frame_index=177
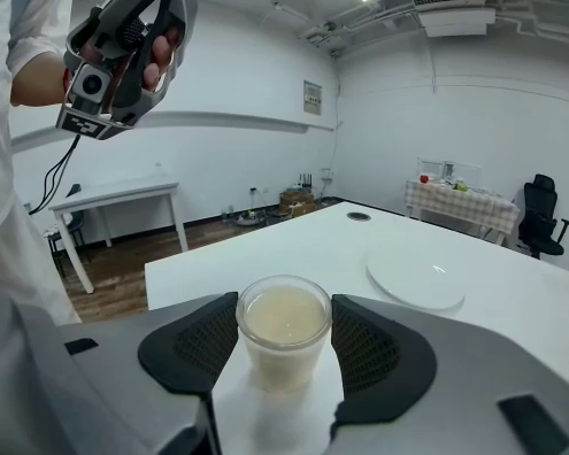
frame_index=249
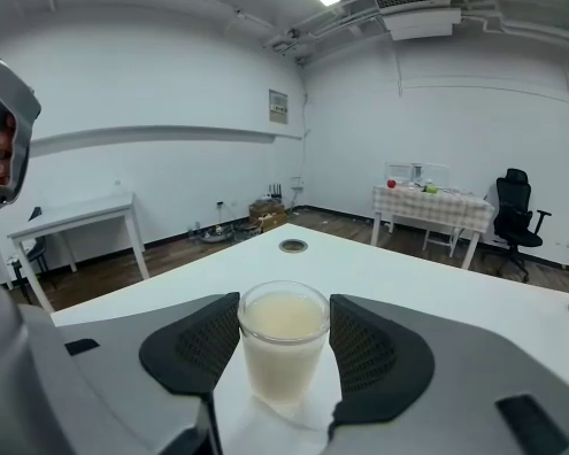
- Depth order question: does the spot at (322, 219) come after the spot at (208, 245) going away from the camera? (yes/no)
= yes
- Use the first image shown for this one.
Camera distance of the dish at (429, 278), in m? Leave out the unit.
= 0.24
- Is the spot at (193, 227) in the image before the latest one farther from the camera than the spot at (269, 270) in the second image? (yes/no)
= yes
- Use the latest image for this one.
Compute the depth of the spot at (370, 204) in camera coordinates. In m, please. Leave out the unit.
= 2.78
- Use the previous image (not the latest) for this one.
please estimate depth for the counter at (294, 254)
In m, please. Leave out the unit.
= 0.31
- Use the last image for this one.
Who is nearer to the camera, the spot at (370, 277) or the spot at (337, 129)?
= spot at (370, 277)
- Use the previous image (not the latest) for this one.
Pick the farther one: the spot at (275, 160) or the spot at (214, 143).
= spot at (275, 160)
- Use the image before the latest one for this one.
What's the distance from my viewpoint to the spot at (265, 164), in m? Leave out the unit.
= 2.56
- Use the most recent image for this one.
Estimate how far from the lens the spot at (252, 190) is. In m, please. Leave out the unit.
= 2.79
